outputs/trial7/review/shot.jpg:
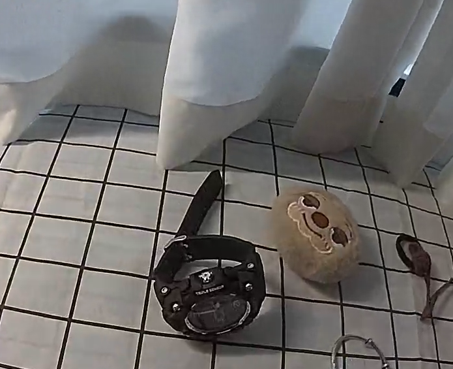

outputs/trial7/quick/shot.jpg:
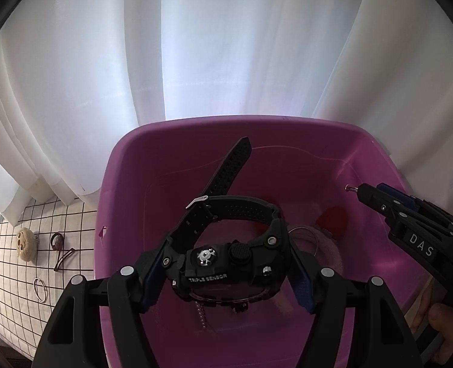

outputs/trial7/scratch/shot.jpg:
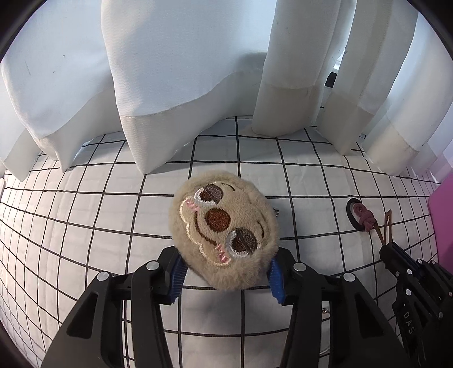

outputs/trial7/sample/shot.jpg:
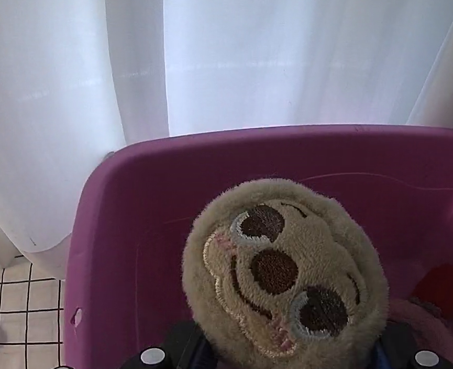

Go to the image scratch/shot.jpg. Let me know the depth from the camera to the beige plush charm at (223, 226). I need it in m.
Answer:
Its depth is about 0.089 metres.
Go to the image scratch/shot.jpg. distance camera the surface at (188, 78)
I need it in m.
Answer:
The camera is 0.108 metres from the surface at (188, 78).
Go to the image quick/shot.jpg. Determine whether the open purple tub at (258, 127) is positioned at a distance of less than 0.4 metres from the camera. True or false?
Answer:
True.
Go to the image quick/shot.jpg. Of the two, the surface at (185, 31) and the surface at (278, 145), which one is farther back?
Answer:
Farther: the surface at (278, 145)
